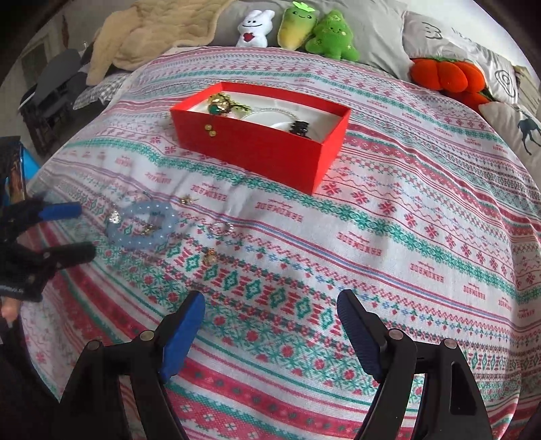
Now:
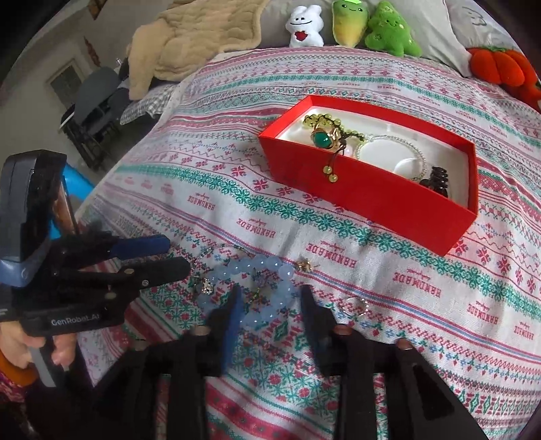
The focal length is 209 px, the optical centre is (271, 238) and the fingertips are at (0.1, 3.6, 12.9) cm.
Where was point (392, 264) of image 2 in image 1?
[256, 196]
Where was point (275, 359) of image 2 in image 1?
[150, 264]
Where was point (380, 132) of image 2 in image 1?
[268, 106]
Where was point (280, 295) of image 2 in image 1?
[168, 223]
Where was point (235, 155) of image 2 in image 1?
[156, 129]
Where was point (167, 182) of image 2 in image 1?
[102, 151]
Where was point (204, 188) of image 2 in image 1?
[127, 152]
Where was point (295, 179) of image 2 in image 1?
[194, 144]
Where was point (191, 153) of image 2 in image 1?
[124, 128]
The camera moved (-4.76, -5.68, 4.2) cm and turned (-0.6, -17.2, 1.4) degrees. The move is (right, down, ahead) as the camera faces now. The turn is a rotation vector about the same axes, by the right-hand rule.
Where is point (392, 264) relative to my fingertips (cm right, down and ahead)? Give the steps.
Same point in image 1: (256, 196)
Lens distortion: too large to triangulate
Estimated depth ≈ 13.3 cm
Right of the camera ≈ 8.8 cm
Down from the camera ≈ 1.9 cm
From the fingertips = (right, down, depth) - fingertips = (8.8, 1.9, 13.3) - (0.1, 3.6, 12.9) = (8.7, -1.7, 0.4) cm
If I closed now, would that point be between the fingertips? no
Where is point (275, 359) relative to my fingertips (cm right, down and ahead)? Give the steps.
Same point in image 1: (150, 264)
Lens distortion: too large to triangulate
Estimated depth ≈ 11.8 cm
Right of the camera ≈ 0.2 cm
Down from the camera ≈ 7.8 cm
From the fingertips = (right, down, depth) - fingertips = (0.2, 7.8, 11.8) - (0.1, 3.6, 12.9) = (0.1, 4.2, -1.1) cm
If I closed now, would that point be between the fingertips? no
